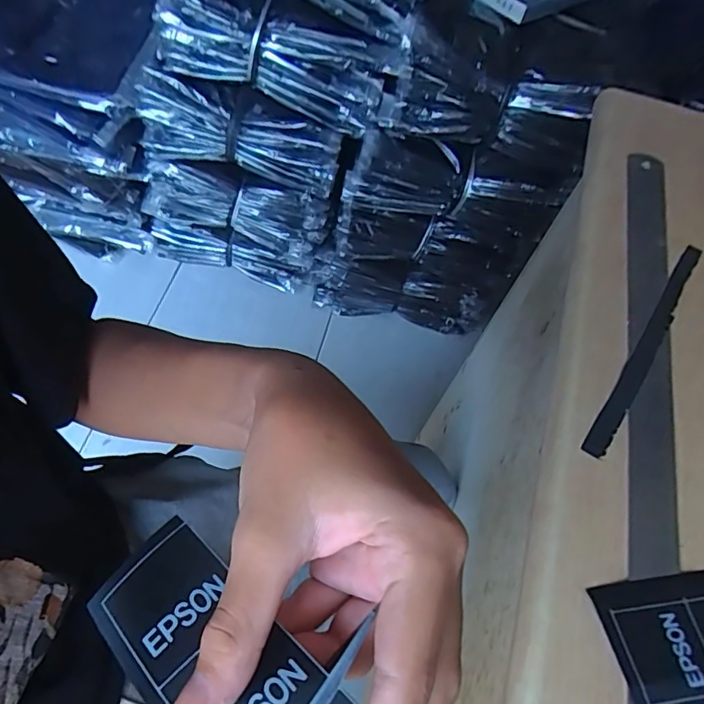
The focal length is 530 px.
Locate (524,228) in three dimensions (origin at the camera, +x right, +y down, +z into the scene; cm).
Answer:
(30.1, -21.0, 104.0)

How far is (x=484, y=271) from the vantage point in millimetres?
1198

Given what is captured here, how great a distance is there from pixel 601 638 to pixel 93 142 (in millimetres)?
1180

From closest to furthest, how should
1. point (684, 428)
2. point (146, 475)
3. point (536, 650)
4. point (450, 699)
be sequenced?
point (450, 699)
point (536, 650)
point (684, 428)
point (146, 475)

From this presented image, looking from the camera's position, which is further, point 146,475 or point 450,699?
point 146,475

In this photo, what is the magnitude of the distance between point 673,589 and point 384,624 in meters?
0.200

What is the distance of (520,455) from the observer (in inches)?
16.87

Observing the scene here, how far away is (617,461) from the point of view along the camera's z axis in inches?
12.14

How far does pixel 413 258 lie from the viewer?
1.202m

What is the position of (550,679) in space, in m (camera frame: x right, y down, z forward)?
(0.089, 0.150, 0.232)

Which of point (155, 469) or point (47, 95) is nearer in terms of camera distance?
point (155, 469)

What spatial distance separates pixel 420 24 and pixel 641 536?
852 mm

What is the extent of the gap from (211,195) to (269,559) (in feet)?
3.623

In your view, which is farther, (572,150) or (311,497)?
(572,150)

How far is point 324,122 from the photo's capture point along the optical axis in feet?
3.340

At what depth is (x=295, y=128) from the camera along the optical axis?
102.6cm

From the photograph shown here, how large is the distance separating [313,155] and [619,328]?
0.801m

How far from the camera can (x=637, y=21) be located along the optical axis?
113.2cm

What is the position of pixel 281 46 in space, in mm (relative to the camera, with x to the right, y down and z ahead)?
(-126, -488, 938)

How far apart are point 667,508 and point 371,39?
86.3 cm

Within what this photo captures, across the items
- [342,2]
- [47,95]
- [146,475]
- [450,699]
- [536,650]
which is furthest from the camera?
[47,95]

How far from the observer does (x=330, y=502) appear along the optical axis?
0.518 ft

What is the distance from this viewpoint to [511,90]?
895mm
